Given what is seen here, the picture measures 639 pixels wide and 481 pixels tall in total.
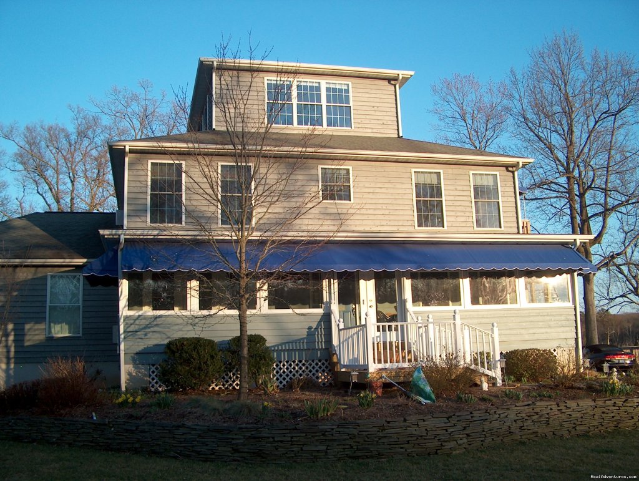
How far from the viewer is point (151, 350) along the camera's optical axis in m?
12.7

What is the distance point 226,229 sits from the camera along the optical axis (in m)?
13.6

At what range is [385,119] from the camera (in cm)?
1769

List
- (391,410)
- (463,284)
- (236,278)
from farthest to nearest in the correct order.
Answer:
1. (463,284)
2. (236,278)
3. (391,410)

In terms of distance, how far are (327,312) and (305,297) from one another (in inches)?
26.0

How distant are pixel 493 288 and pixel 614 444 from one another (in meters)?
6.65

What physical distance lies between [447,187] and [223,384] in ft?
25.8

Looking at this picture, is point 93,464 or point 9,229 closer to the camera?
point 93,464

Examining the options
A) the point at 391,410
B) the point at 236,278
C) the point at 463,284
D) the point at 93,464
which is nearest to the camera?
the point at 93,464

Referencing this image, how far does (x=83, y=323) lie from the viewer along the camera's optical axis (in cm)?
1521

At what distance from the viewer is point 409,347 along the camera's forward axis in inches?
494

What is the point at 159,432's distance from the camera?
829cm

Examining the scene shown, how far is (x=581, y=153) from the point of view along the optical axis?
1078 inches

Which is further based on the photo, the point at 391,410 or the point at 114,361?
the point at 114,361

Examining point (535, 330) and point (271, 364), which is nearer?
point (271, 364)

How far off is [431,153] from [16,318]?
1164cm

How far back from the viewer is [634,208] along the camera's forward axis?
27.3 m

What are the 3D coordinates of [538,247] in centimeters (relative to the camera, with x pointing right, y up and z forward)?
(574, -20, 1512)

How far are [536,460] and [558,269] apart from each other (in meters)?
7.85

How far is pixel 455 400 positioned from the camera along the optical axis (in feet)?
32.4

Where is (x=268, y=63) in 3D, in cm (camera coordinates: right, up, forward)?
(-147, 507, 1648)

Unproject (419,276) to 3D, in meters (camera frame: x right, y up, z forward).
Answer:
(2.57, -0.92, 14.88)

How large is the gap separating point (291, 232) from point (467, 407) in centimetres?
583
